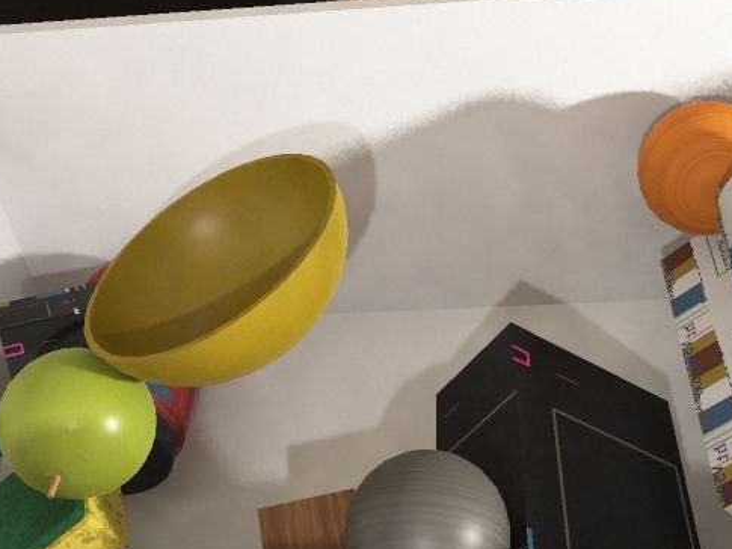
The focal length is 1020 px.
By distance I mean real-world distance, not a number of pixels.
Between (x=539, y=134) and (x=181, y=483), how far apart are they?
0.940ft

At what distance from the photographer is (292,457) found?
23.30 inches

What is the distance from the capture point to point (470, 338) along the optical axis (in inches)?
25.56

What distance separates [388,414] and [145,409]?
0.702 feet

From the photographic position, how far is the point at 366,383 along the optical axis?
629mm

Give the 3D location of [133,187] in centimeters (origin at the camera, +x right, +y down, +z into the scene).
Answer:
(-14.0, -5.2, 61.9)

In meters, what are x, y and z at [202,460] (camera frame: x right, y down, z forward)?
(-0.096, 0.110, 0.597)

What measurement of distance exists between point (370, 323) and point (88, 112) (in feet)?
0.722

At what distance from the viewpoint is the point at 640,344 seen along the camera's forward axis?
2.064 feet

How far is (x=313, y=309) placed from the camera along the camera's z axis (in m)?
0.400

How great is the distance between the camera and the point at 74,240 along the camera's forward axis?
649 millimetres

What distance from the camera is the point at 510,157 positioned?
0.590 m

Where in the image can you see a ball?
(427, 534)

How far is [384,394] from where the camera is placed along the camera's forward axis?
62.1 centimetres
